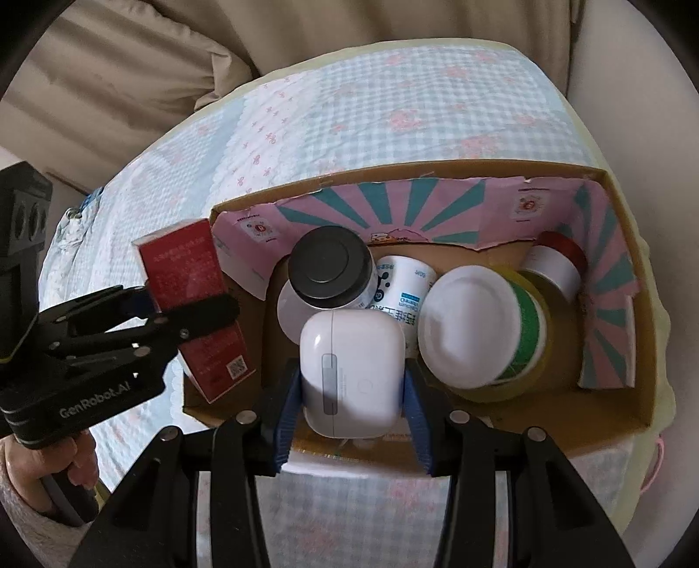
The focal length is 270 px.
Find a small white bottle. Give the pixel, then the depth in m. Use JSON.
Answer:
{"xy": [404, 289], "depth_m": 0.184}

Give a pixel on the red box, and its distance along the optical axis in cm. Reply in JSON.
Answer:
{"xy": [192, 297], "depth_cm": 13.5}

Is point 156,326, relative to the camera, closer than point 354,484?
Yes

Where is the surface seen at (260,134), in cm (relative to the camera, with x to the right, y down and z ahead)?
(-15.0, -27.9, 37.4)

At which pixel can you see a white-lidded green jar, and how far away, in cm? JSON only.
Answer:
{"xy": [476, 323], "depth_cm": 13.0}

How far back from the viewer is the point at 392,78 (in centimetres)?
31.1

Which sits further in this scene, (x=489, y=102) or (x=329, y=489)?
(x=489, y=102)

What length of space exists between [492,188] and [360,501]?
10.66 inches

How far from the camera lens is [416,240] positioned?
0.221m

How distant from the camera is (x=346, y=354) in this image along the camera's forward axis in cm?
10.7

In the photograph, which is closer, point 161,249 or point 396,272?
point 161,249

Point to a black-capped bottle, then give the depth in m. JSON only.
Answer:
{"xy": [328, 267], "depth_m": 0.161}

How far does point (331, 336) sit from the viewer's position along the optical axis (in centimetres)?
10.7

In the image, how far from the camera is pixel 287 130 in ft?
1.150

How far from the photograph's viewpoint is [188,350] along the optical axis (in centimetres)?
13.2

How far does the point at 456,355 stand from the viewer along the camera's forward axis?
0.138m

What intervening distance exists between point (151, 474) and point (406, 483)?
0.203m

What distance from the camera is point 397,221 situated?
7.94 inches

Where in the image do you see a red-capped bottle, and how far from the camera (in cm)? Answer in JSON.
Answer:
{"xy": [555, 262], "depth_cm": 15.0}

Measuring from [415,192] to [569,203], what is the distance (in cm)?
12.2

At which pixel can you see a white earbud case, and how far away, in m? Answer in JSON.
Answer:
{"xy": [352, 372], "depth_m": 0.106}

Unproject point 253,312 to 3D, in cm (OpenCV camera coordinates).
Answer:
(-9.0, 1.3, 24.3)

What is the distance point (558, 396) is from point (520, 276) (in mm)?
106
